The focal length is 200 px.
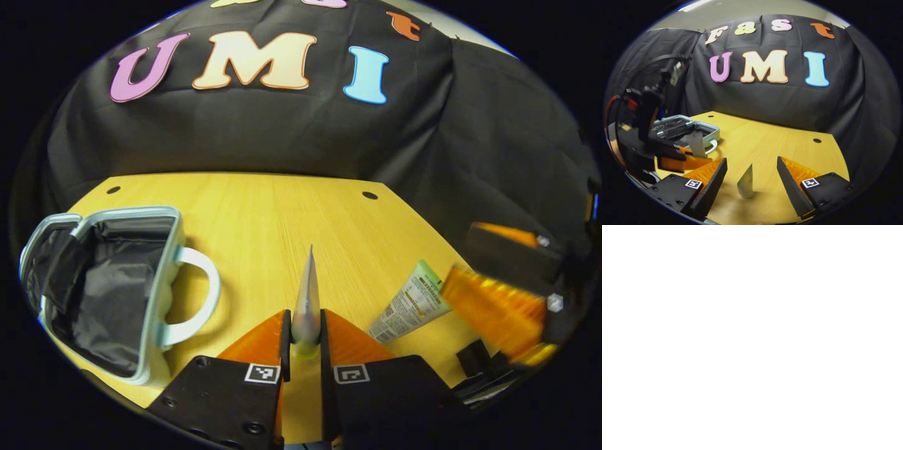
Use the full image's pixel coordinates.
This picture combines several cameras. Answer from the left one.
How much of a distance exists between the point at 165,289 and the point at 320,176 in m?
0.62

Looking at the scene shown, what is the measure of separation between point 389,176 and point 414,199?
0.619ft

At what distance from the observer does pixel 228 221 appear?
38.9 cm

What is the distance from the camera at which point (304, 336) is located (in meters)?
0.10

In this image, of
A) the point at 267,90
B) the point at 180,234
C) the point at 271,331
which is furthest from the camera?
the point at 267,90

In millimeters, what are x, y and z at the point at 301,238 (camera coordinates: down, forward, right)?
(29, 377, 2)

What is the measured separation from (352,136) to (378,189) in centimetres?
23.7

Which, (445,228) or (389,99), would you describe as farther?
(445,228)

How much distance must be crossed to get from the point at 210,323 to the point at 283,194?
40.5cm

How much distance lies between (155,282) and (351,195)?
555 millimetres

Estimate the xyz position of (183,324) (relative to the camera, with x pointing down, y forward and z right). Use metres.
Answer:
(0.113, 0.154, -0.121)

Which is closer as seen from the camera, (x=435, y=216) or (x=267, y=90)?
(x=267, y=90)

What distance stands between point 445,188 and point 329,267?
64.3 cm

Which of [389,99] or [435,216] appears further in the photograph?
[435,216]

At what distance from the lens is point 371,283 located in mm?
296

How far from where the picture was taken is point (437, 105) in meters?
0.51

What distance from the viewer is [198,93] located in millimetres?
406

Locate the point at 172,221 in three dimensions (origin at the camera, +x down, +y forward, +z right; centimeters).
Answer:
(-0.7, 26.5, -19.8)

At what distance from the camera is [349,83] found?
1.522 feet

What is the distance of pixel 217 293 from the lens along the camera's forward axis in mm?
190

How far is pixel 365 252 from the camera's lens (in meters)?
0.36

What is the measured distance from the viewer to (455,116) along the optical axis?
1.582ft

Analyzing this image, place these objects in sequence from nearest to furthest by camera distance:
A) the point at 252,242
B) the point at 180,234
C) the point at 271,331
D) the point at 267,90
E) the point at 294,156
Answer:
the point at 271,331 → the point at 180,234 → the point at 252,242 → the point at 267,90 → the point at 294,156
